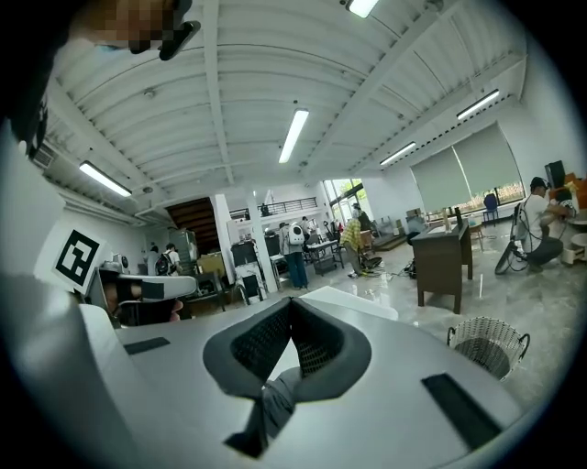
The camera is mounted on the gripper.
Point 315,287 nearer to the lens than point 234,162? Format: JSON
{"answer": false}

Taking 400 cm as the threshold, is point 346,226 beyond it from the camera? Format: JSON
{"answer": false}

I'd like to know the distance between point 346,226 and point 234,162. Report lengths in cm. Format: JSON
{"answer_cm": 251}

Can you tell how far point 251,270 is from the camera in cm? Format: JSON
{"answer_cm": 265}

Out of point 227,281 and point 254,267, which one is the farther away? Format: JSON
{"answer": "point 227,281"}

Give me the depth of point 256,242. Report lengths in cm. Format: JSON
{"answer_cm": 315}

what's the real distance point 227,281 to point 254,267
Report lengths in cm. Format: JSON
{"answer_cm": 115}

